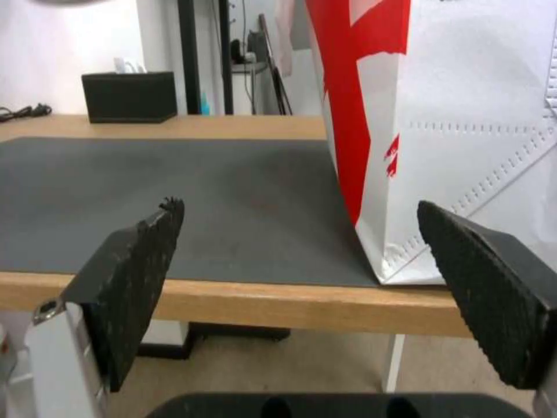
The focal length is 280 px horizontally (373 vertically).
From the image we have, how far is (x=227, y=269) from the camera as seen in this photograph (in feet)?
0.916

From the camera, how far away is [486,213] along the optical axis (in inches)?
8.84

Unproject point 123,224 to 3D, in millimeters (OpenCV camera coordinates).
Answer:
(-186, 14, 334)

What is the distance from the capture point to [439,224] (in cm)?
11.4

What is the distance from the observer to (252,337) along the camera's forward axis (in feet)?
4.158

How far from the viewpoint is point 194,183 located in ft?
1.417

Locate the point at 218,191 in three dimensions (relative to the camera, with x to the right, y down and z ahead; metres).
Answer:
(-0.090, -0.018, 0.410)

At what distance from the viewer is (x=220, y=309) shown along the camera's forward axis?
0.267 metres

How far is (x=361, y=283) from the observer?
0.885ft

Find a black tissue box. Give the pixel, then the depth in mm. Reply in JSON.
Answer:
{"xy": [129, 97], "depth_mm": 755}

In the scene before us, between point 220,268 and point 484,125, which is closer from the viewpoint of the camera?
point 484,125

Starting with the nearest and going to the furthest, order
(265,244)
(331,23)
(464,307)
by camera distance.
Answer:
1. (464,307)
2. (331,23)
3. (265,244)

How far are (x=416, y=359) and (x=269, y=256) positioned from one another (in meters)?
1.084

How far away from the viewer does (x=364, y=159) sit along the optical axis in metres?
0.248

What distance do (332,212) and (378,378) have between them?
932 millimetres

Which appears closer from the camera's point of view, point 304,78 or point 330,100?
point 330,100

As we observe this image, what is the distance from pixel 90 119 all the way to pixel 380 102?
830 millimetres

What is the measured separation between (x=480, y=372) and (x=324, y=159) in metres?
1.047
